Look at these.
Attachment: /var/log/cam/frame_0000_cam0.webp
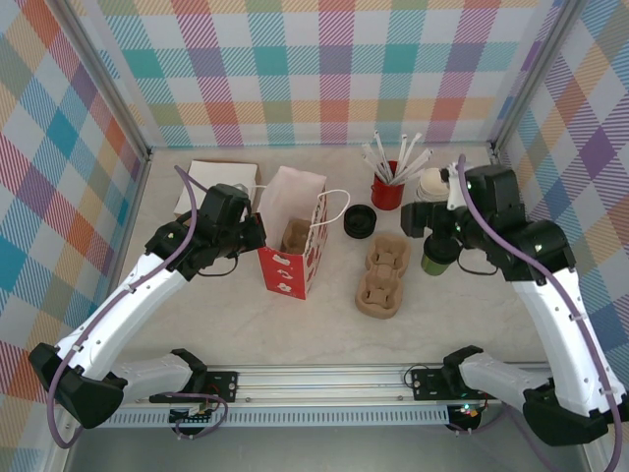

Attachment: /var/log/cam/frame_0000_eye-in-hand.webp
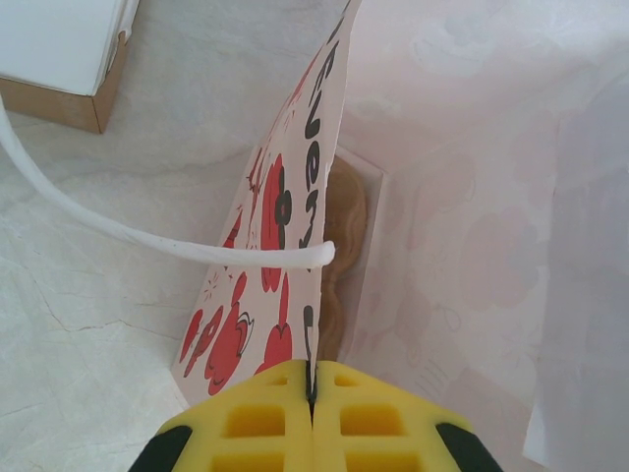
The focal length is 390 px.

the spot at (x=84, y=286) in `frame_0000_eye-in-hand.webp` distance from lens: 28.6 centimeters
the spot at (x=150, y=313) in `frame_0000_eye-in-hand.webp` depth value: 30.0 centimeters
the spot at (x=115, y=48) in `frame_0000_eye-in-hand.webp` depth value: 27.2 centimeters
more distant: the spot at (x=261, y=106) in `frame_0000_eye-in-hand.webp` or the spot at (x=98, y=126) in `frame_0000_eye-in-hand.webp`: the spot at (x=261, y=106) in `frame_0000_eye-in-hand.webp`
